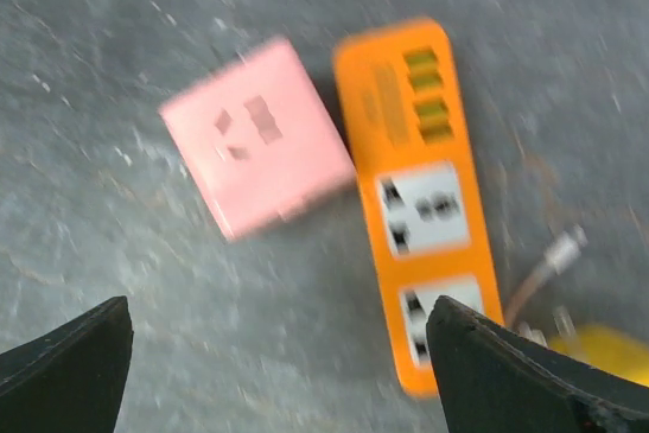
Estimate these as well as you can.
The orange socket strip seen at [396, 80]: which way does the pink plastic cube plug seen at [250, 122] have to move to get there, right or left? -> right
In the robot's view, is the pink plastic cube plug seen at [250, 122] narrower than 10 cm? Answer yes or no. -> Yes
